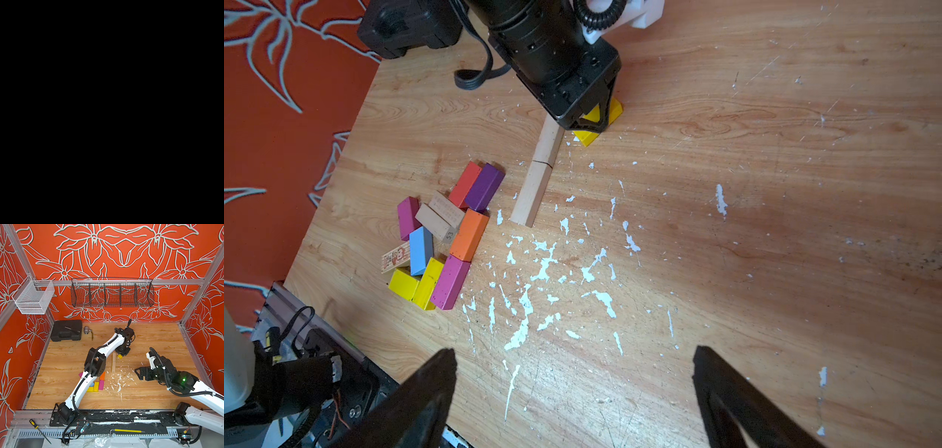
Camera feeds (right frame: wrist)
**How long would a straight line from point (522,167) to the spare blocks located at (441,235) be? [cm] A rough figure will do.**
Around 14 cm, point to point.

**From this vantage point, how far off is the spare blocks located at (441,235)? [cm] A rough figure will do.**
35 cm.

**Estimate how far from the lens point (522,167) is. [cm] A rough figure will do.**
I'd say 34 cm.

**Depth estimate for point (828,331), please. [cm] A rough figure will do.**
Around 19 cm.

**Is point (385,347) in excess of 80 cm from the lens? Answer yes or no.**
no

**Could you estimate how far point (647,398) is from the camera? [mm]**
It's about 219 mm away.

